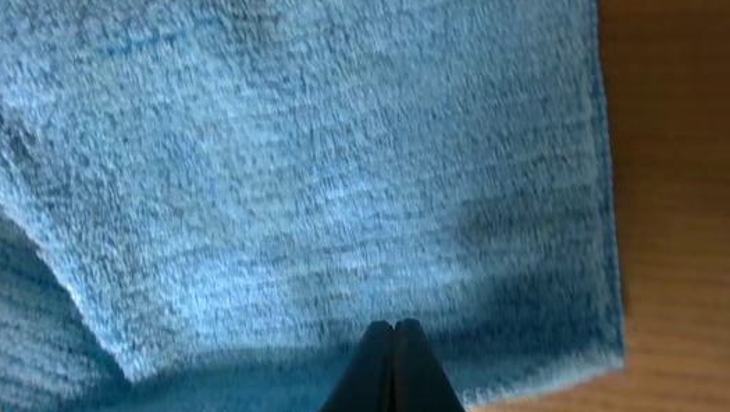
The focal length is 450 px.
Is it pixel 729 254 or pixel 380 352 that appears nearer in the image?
pixel 380 352

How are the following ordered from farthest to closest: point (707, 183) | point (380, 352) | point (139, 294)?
1. point (139, 294)
2. point (707, 183)
3. point (380, 352)

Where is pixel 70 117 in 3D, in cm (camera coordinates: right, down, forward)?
(-7.1, -2.1, 11.1)

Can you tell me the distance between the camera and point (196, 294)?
0.452ft

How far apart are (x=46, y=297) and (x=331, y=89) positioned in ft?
0.358

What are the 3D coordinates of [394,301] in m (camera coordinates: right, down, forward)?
(0.008, 0.027, 0.127)

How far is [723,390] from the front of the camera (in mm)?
114

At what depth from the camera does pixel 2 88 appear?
105 millimetres

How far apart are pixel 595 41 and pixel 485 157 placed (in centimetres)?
3.8

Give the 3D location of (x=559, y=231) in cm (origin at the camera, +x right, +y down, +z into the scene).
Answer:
(5.0, 0.7, 11.3)

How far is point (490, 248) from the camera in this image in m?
0.118

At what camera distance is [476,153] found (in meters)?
0.113

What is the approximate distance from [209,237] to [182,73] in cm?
4.6

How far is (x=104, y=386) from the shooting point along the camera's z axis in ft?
0.476

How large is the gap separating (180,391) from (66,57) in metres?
0.099

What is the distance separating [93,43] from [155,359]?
0.092 meters

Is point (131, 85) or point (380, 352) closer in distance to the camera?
point (380, 352)

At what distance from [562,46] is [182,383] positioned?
144 millimetres

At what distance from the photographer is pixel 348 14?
104mm

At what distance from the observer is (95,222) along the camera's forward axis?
12.5cm

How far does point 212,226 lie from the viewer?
0.421 feet

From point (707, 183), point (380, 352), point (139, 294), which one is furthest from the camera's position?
point (139, 294)

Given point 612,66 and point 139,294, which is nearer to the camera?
point 612,66
